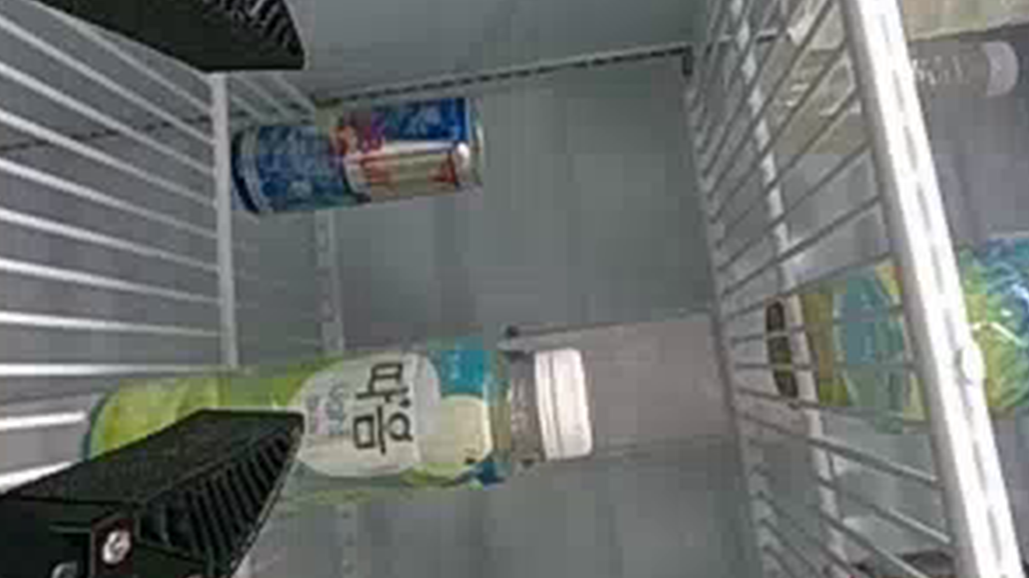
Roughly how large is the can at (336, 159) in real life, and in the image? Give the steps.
Actual size ≈ 13.5 cm
Opposite edges: (232, 173), (482, 141)
Size in the image = √((482 − 232)² + (173 − 141)²) = 252 px
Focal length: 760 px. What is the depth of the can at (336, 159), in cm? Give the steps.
Depth = focal length × actual size / size in the image = 760 × 13.5 / 252 = 40.7 cm
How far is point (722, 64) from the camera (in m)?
0.449
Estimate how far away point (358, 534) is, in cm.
55.4
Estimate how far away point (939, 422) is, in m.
0.198
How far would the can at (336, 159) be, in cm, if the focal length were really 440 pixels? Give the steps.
Depth = focal length × actual size / size in the image = 440 × 13.5 / 252 = 23.6 cm
